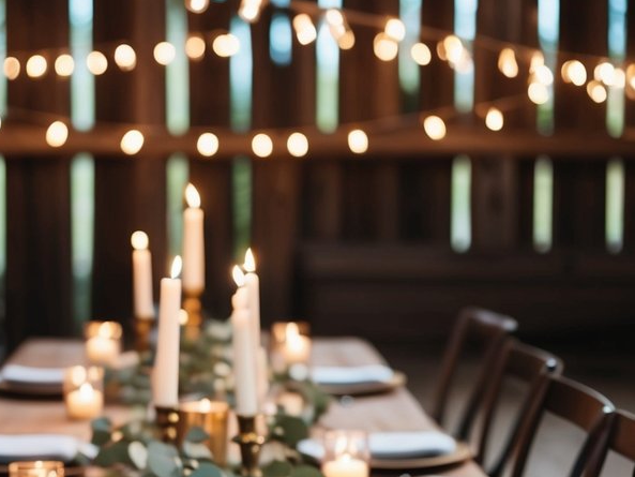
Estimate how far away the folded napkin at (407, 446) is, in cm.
291.4
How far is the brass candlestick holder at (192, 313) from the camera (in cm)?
386.1
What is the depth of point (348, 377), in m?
3.840
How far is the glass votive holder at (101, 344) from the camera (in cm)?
405.9
